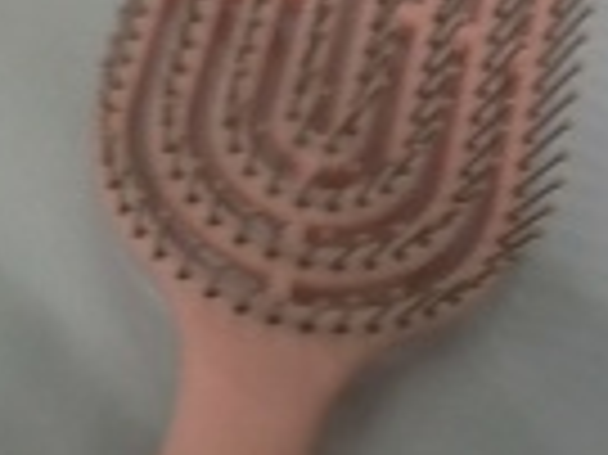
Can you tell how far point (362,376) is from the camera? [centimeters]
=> 16.0 cm
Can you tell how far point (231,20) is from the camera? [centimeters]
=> 16.7 cm
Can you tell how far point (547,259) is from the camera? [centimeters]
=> 17.1 cm
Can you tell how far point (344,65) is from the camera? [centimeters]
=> 16.5 cm
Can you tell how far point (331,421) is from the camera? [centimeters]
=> 15.7 cm
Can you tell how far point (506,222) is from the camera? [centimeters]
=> 16.1 cm
